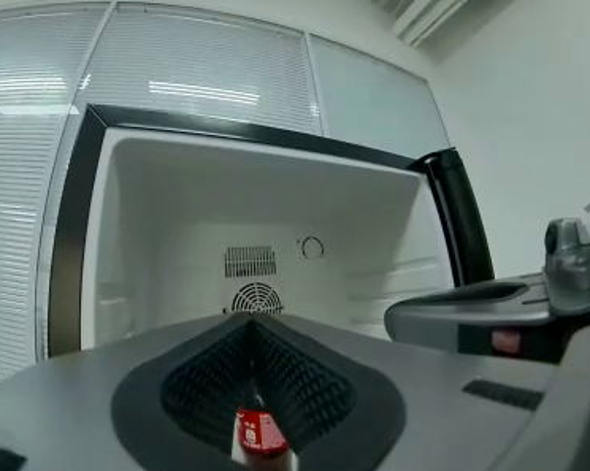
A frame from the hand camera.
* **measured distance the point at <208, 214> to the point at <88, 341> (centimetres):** 23
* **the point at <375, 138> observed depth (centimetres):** 118
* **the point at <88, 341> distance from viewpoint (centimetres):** 11
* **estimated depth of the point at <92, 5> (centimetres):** 59
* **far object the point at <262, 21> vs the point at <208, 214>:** point at <262, 21>
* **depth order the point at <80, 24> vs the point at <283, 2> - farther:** point at <283, 2>
